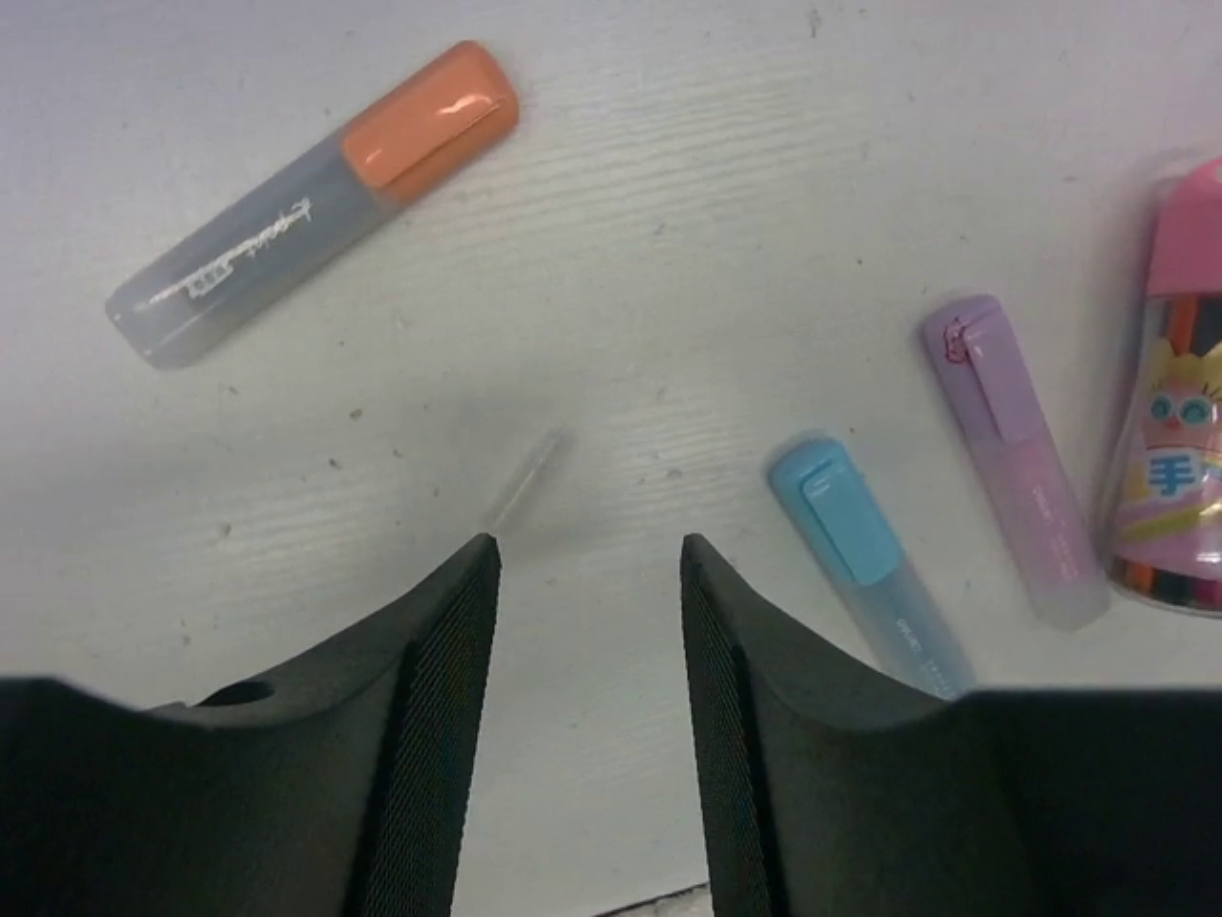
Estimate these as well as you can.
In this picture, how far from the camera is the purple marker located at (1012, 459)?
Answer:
23.5 cm.
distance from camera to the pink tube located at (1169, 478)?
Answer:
21.8 cm.
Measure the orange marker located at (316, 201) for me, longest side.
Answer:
11.8 cm.
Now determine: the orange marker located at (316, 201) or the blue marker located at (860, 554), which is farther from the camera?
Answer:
The blue marker.
